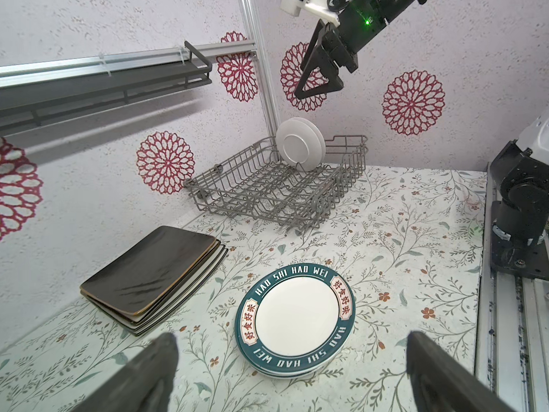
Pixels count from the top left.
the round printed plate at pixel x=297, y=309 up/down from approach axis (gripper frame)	0.226m down
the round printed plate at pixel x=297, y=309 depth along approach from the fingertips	0.220m
